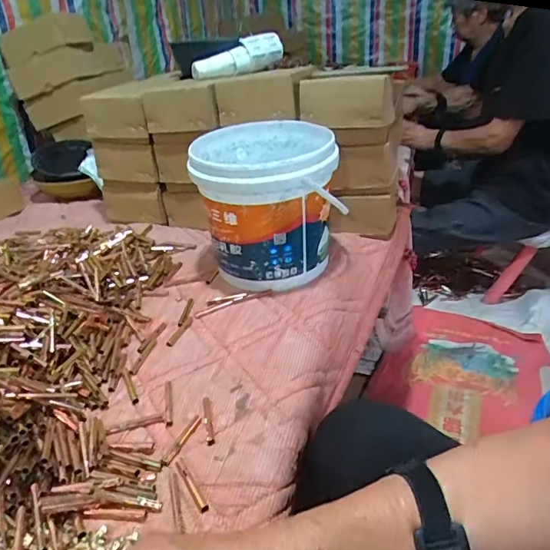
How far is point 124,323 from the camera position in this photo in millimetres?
621

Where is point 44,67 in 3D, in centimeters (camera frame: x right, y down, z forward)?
(-52.0, -47.0, 102.5)

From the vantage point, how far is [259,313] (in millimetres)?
621

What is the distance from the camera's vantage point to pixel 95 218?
0.95 metres

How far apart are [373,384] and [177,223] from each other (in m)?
0.61

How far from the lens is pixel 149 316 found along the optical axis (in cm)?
63.6

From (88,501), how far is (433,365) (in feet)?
3.23

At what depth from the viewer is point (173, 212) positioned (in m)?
0.86

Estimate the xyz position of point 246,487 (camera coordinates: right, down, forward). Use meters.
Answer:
(-0.025, 0.185, 0.401)

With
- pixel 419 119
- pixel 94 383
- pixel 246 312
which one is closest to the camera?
pixel 94 383

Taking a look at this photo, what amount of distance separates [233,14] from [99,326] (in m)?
1.73

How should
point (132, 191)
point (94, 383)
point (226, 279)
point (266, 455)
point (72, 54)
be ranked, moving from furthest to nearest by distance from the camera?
1. point (72, 54)
2. point (132, 191)
3. point (226, 279)
4. point (94, 383)
5. point (266, 455)

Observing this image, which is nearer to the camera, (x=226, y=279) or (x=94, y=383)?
(x=94, y=383)

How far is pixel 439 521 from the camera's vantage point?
0.32 m

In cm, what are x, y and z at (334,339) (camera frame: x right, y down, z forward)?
(7.9, 8.7, 61.2)

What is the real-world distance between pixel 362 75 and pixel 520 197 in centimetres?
77.4

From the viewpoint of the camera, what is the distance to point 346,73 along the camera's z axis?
2.329ft

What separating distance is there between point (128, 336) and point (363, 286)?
368mm

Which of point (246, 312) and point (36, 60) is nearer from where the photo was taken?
point (246, 312)

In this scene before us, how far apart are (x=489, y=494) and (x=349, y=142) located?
0.54m

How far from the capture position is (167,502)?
392 mm

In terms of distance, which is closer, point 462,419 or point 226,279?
point 226,279

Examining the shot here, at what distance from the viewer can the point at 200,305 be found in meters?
0.64
